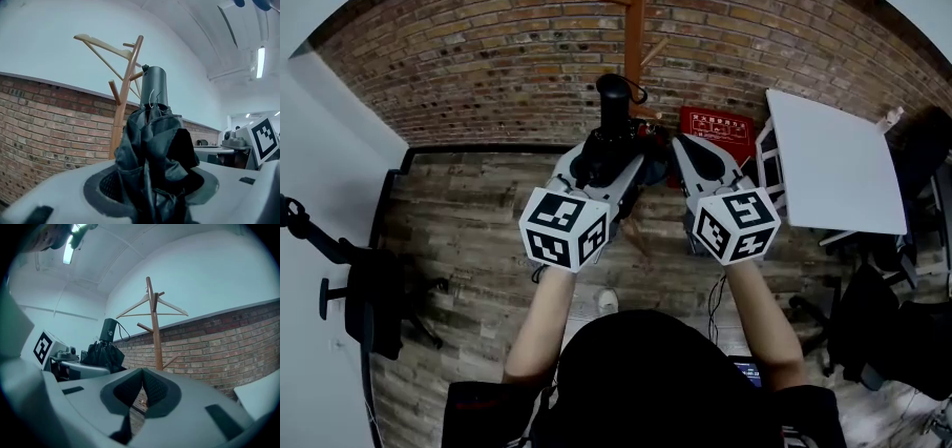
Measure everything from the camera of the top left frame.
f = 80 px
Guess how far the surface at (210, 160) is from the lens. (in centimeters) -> Maybe 8.9 centimeters.
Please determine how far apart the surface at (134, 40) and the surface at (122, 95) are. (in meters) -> Around 0.829 meters, point to point.
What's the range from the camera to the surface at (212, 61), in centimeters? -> I'd estimate 150.8 centimeters.
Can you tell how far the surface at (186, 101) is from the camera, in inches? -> Its depth is about 40.7 inches.
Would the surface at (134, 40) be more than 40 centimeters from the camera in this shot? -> yes
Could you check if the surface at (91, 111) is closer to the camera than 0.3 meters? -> no
